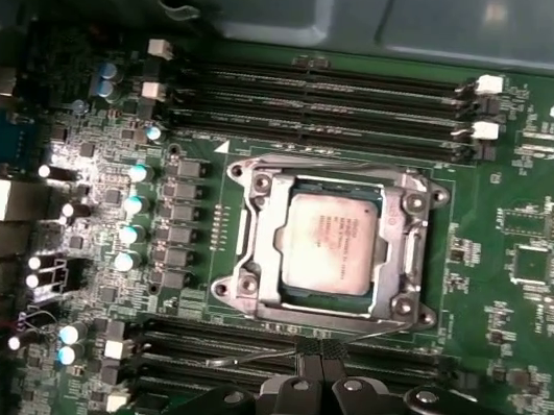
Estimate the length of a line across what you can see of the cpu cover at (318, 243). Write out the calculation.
True span: about 8.3 cm
Opposite edges: (240, 234), (422, 256)
Span in the image = sqrt((422 - 240)^2 + (256 - 234)^2) = 183 px
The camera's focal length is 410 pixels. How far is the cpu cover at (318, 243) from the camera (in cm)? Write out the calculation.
Depth = focal length * true span / span in the image = 410 * 8.3 / 183 = 18.6 cm
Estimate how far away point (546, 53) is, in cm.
17.7
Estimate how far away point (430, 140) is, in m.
0.191
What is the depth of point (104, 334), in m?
0.192
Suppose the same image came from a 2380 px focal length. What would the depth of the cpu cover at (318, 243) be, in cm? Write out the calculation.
Depth = focal length * true span / span in the image = 2380 * 8.3 / 183 = 107.9 cm
